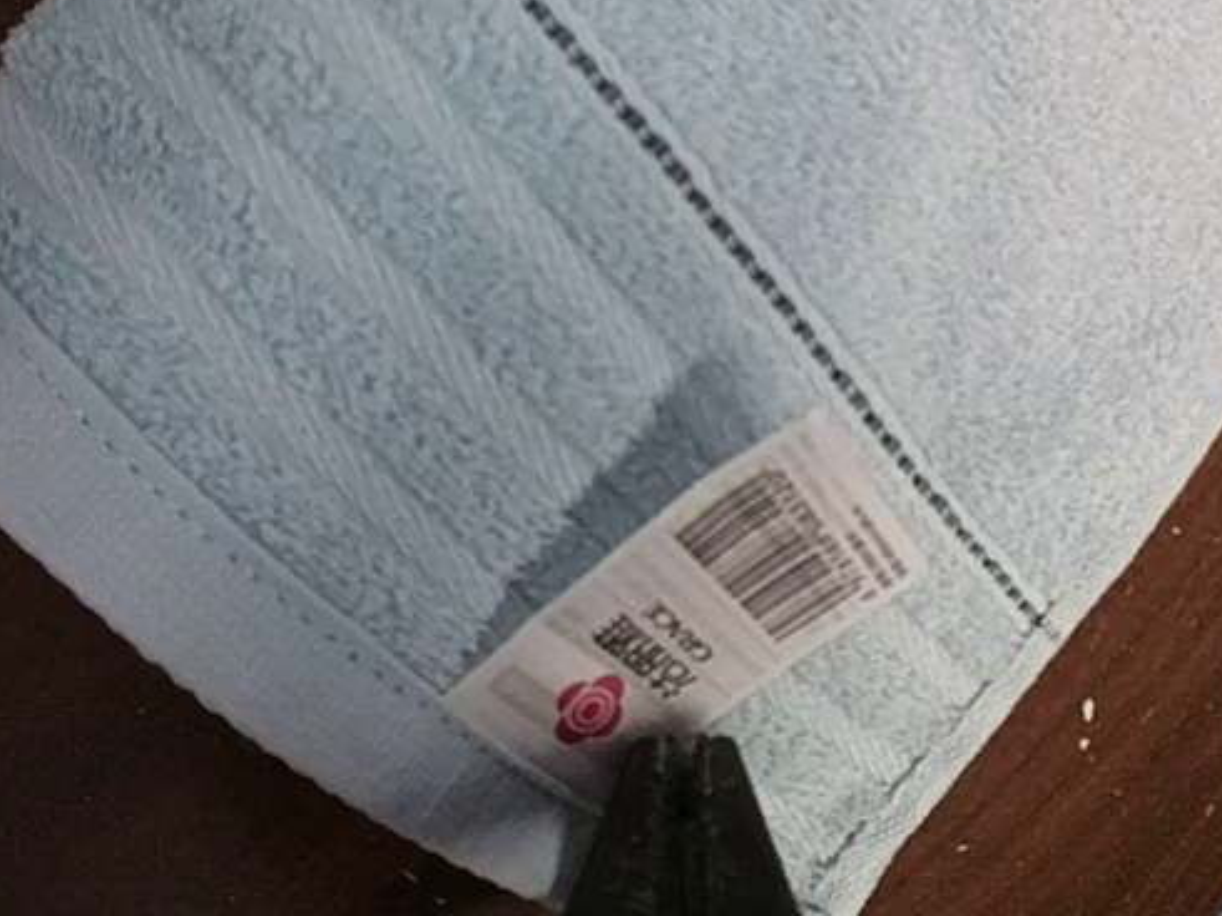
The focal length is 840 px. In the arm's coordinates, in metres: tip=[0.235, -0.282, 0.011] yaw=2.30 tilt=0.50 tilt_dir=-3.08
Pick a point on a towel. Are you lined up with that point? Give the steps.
Towel: pixel (593, 100)
Where the gripper would land: (671, 761)
Offset right in the image ≈ -0.010 m
Offset up in the image ≈ 0.079 m
Image right, in the arm's axes = (cos(yaw), sin(yaw)) = (cos(2.30), sin(2.30)) = (-0.666, 0.746)
Image up, in the arm's axes = (-sin(yaw), cos(yaw)) = (-0.746, -0.666)
Move = offset right × image right + offset up × image up = -0.010 × (-0.666, 0.746) + 0.079 × (-0.746, -0.666) = (-0.052, -0.060) m
New position = tip + move = (0.235, -0.282) + (-0.052, -0.060) = (0.183, -0.342) m
Distance to move = √((-0.052)² + (-0.060)²) = 0.079 m
Lined up (within 0.02 m)? 0.079 ≥ 0.02, so no
